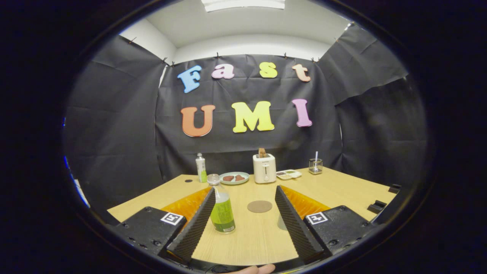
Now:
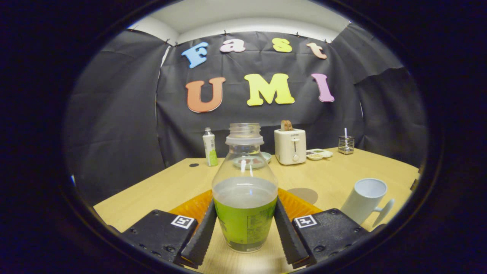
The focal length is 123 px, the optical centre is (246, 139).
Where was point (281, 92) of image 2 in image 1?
[263, 119]
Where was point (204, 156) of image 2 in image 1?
[196, 174]
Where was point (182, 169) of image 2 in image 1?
[179, 184]
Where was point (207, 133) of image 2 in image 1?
[199, 157]
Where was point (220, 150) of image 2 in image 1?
[210, 169]
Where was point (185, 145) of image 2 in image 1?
[181, 164]
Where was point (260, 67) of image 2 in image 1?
[246, 94]
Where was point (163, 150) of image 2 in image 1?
[161, 166]
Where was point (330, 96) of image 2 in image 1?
[307, 120]
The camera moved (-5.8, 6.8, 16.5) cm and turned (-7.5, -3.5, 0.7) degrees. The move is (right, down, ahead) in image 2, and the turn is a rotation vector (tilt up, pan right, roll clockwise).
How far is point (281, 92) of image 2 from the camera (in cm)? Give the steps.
In image 1: (263, 119)
Lens distortion: too large to triangulate
Depth ≈ 79.2 cm
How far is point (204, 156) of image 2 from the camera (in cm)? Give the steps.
In image 1: (196, 174)
Lens distortion: too large to triangulate
Depth ≈ 81.7 cm
